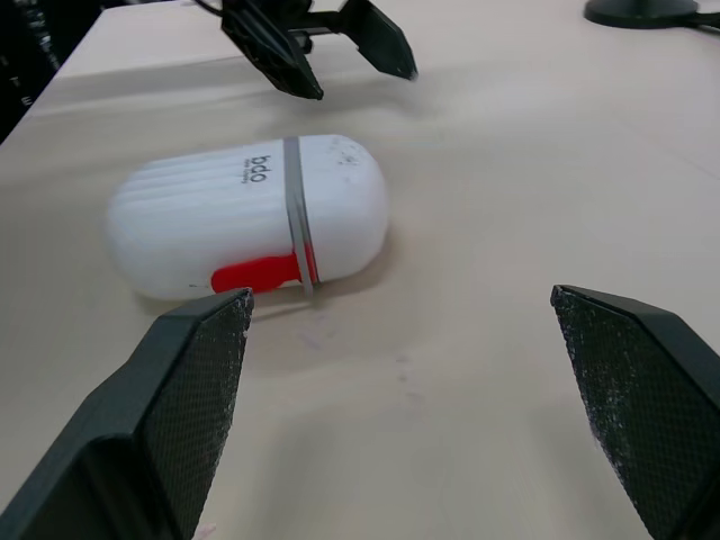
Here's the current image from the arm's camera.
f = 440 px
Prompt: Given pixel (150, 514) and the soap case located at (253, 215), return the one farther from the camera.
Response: The soap case located at (253, 215).

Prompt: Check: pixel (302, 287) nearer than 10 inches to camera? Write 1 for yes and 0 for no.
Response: 1

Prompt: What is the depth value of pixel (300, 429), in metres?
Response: I'd estimate 0.120 metres.

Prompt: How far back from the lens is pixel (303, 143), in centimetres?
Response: Its depth is about 18.0 centimetres.

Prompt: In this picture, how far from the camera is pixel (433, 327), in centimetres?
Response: Pixel (433, 327) sits about 14.9 centimetres away.

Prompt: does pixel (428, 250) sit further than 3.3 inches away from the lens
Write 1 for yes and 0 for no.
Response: 1

